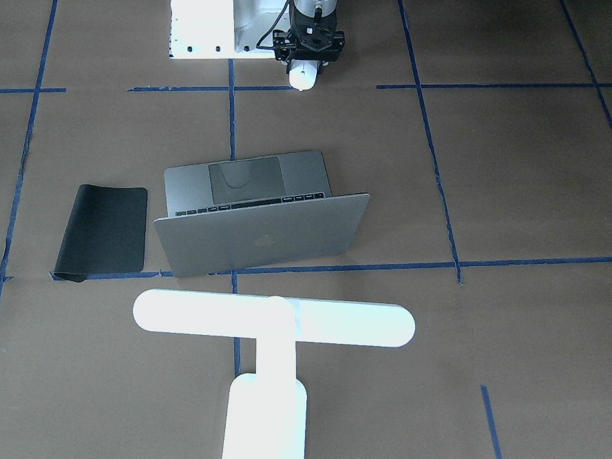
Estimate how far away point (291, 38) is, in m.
0.91
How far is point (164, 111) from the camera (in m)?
0.97
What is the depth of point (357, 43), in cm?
106.6
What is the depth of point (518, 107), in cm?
101.3
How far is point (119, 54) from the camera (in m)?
1.02
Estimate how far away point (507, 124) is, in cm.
99.4
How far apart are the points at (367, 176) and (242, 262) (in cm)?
30.1
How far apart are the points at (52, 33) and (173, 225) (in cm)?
65.2
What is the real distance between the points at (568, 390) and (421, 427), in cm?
25.8
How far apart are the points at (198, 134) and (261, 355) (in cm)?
60.4
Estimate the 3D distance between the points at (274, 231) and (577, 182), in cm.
65.2
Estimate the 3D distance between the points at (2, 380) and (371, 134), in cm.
79.0
